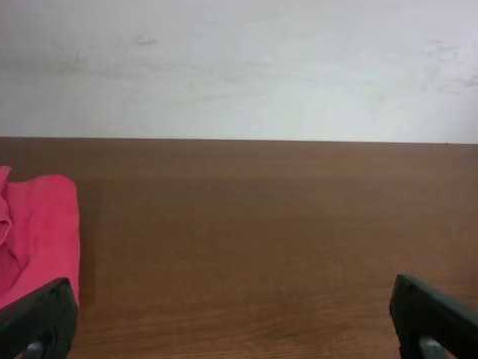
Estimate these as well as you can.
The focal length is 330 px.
<question>Please estimate the fingertips' distance from the cloth seen at 4,223. I need it in meters.</question>
<answer>0.309 m in a straight line.</answer>
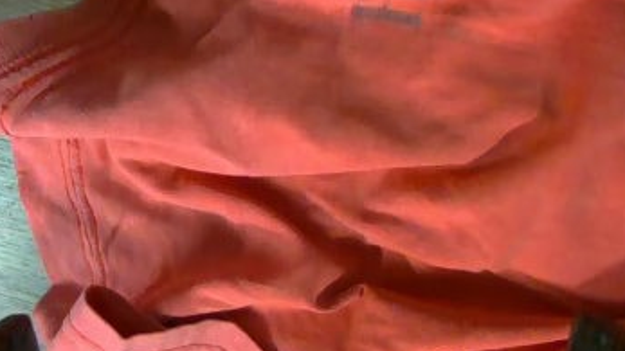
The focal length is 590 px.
<question>Please estimate the fingertips' distance from the cloth seen at 447,90. I need it in meters.</question>
<answer>0.120 m in a straight line.</answer>
